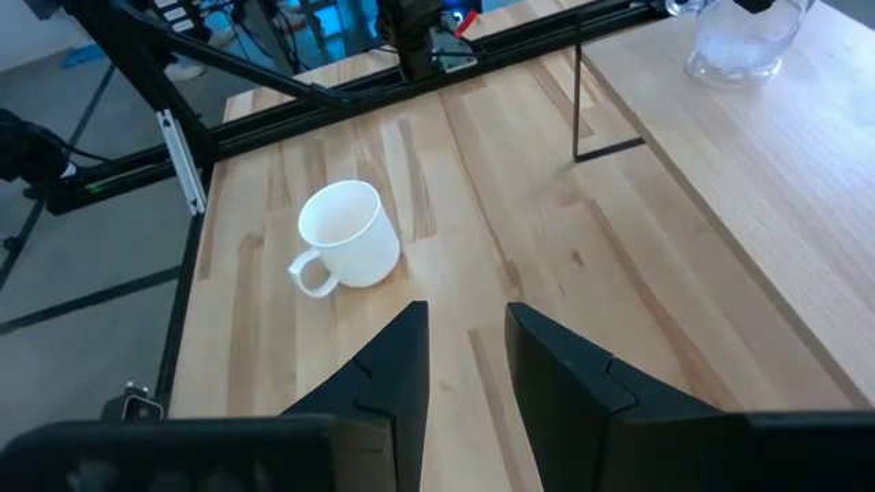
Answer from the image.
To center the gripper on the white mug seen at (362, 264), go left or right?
left
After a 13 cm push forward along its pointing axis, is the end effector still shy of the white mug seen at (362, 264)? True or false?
true
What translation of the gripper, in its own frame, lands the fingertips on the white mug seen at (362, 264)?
left: 8.5 cm, down: 12.0 cm and forward: 32.1 cm
